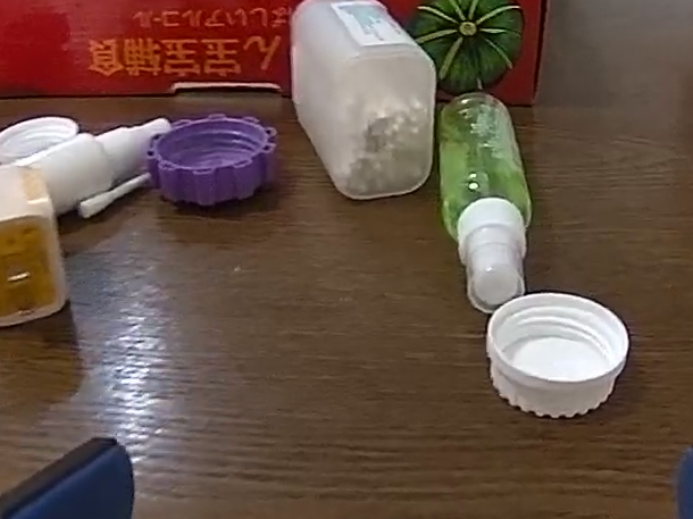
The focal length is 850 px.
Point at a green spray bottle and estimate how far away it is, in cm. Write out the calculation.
Position in the image: (483, 184)
Edge pixels: (442, 211), (528, 191)
Size in pixels = sqrt((528 - 442)**2 + (211 - 191)**2) = 88 px
Real size ~ 3.2 cm
Distance from the camera = focal length * real size / size in pixels = 850 * 3.2 / 88 = 30.9 cm
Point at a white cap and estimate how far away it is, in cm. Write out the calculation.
Position in the image: (559, 354)
Edge pixels: (484, 348), (627, 361)
Size in pixels = sqrt((627 - 484)**2 + (361 - 348)**2) = 144 px
Real size ~ 4.1 cm
Distance from the camera = focal length * real size / size in pixels = 850 * 4.1 / 144 = 24.2 cm
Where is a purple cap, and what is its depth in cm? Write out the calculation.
Position in the image: (213, 161)
Edge pixels: (148, 161), (276, 161)
Size in pixels = 276 - 148 = 128 px
Real size ~ 5.2 cm
Distance from the camera = focal length * real size / size in pixels = 850 * 5.2 / 128 = 34.5 cm
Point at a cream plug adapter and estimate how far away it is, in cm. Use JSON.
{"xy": [11, 247], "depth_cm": 25.3}
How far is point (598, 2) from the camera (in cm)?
62.7
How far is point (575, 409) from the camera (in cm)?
23.4
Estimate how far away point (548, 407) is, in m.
0.23
